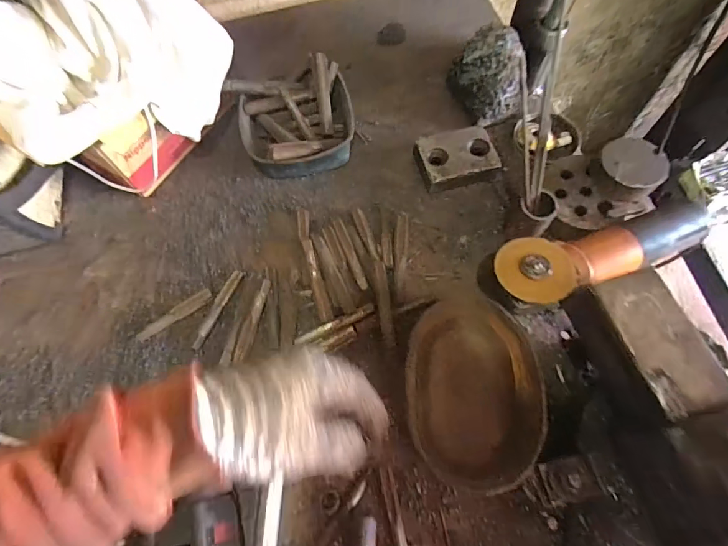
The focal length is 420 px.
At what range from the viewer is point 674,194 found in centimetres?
102.7

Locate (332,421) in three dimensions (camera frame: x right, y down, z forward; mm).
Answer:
(-23, 108, 302)

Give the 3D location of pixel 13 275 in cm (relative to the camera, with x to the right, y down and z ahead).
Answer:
(-45.3, 0.3, 53.8)

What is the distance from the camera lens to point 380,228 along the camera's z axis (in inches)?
21.43

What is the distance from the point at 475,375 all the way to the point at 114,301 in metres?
0.458

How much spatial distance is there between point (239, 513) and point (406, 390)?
0.215 meters

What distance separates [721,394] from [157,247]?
2.039ft

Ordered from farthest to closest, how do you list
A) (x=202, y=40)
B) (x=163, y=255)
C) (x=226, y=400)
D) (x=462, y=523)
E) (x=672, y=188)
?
(x=672, y=188) > (x=163, y=255) > (x=202, y=40) > (x=462, y=523) > (x=226, y=400)

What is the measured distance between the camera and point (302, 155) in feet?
1.752

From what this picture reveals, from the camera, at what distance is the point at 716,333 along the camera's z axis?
123.7cm

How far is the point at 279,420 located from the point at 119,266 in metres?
0.401

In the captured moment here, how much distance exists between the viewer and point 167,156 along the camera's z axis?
23.07 inches

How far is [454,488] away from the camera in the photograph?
0.440 metres

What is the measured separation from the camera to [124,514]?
0.234 m

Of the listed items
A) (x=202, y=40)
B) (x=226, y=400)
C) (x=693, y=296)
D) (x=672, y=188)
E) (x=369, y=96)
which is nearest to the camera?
(x=226, y=400)

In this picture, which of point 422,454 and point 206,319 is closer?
point 422,454

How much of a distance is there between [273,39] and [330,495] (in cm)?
73.0

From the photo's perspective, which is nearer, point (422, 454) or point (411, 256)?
point (422, 454)

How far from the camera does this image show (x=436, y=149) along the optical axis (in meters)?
0.561

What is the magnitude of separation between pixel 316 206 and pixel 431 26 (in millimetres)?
403

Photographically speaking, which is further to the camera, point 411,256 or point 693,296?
point 693,296

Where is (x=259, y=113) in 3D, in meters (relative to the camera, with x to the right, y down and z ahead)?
(-0.145, -0.222, 0.579)

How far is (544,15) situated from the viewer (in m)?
0.539
